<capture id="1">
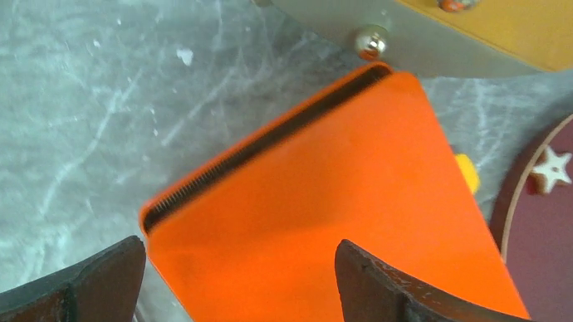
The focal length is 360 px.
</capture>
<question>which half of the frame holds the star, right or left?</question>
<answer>Right.</answer>
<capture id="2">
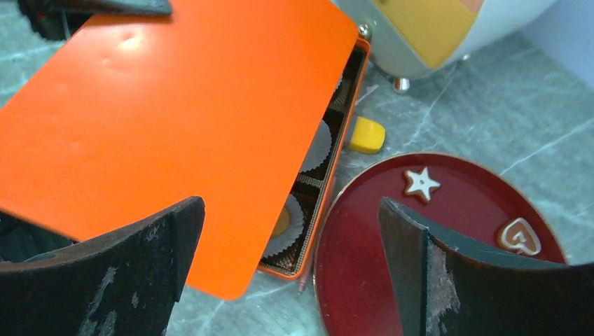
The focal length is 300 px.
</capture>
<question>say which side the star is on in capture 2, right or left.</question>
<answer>Right.</answer>
